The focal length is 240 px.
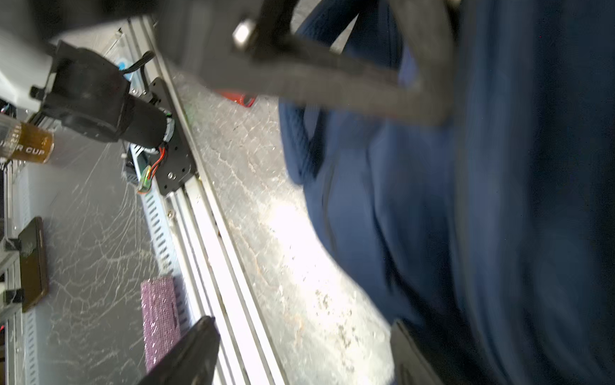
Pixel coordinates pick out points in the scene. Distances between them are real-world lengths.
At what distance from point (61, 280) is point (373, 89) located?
63.4 cm

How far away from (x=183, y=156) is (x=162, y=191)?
6.1cm

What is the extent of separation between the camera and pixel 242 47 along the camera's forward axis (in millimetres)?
64

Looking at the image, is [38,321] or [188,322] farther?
[38,321]

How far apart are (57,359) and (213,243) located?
0.384m

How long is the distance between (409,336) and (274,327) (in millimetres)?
219

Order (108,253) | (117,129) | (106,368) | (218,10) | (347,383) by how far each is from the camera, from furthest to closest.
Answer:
1. (108,253)
2. (106,368)
3. (117,129)
4. (347,383)
5. (218,10)

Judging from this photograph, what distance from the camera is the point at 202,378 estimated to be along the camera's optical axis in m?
0.082

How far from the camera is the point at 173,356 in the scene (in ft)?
0.234

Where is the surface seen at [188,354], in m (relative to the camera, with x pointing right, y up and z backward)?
(-0.037, -0.047, -0.073)

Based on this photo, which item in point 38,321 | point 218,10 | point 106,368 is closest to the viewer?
point 218,10

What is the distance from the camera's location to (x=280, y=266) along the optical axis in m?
0.274

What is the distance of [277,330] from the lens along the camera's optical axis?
0.860ft

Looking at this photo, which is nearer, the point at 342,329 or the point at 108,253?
the point at 342,329

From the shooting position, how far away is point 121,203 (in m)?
0.408

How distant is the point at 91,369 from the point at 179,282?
0.221 metres

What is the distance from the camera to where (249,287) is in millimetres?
286

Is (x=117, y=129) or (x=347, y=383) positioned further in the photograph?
(x=117, y=129)

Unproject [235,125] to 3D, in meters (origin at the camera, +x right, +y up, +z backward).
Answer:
(-0.103, 0.089, -0.337)

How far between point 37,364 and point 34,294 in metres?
0.118

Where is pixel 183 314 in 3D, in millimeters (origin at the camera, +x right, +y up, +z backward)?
(-163, -151, -313)

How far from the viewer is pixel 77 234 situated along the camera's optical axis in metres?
0.447

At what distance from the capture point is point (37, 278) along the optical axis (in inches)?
18.11
